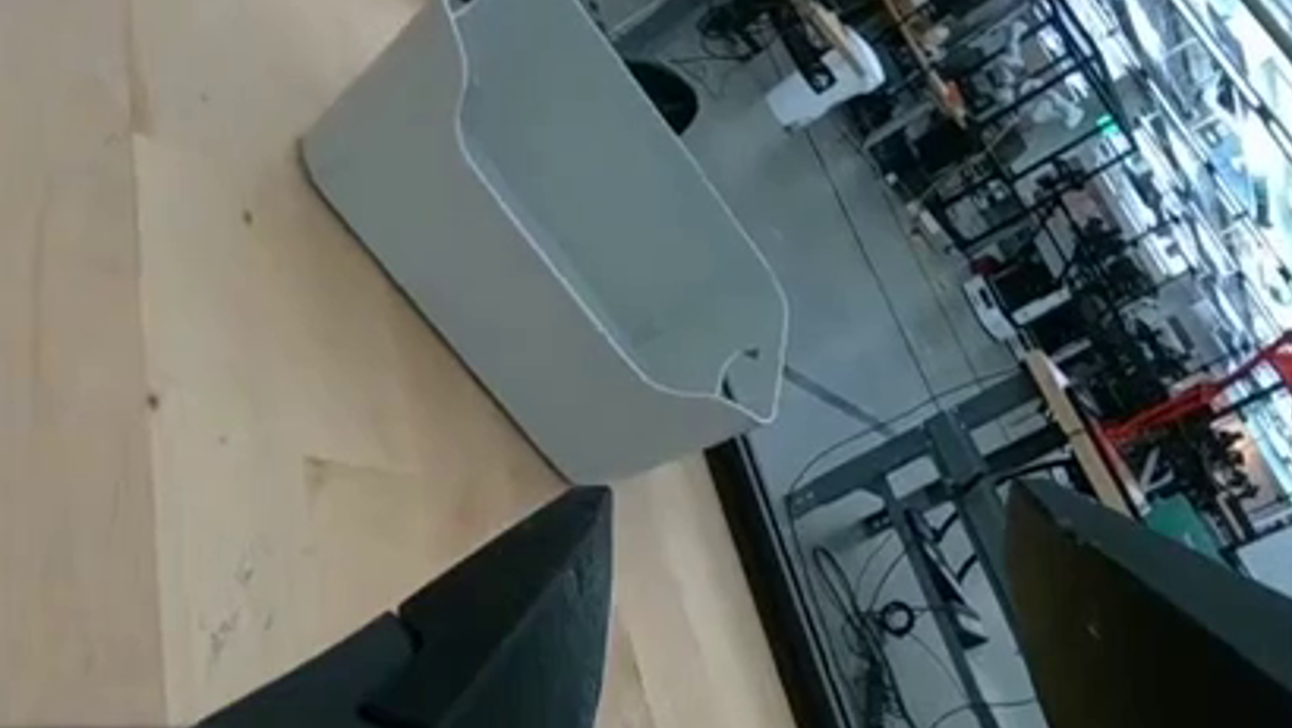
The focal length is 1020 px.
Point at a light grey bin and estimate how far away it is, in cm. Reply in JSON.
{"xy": [581, 234], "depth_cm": 48.9}
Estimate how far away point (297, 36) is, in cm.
40.0
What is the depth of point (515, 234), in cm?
34.8
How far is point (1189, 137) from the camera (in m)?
4.406
